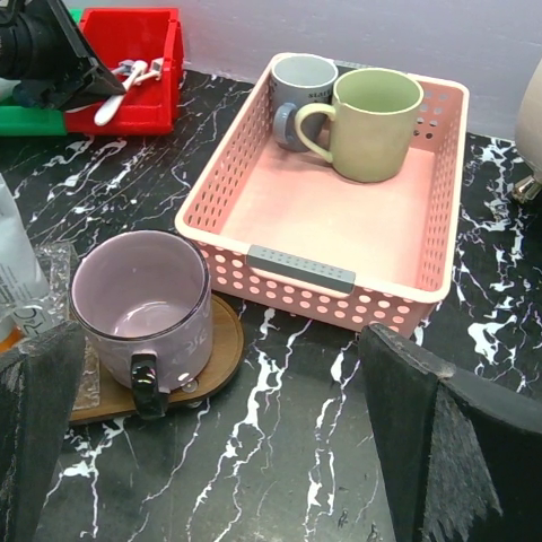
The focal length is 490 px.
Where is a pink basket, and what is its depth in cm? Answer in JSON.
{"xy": [329, 247], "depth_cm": 47.2}
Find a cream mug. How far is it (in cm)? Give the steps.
Pixel: (378, 95)
Edge pixels: (303, 106), (412, 135)
Size in pixels = sqrt((412 - 303)^2 + (135 - 106)^2) = 113 px
Actual size ≈ 11.2 cm
Distance = focal length * actual size / size in pixels = 490 * 11.2 / 113 = 48.6 cm
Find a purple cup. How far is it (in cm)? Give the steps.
Pixel: (142, 277)
Edge pixels: (115, 236), (188, 382)
Size in pixels = sqrt((188 - 115)^2 + (382 - 236)^2) = 163 px
Actual size ≈ 11.2 cm
Distance = focal length * actual size / size in pixels = 490 * 11.2 / 163 = 33.7 cm
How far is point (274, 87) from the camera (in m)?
0.501
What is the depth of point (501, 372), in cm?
39.5
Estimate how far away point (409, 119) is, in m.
0.467
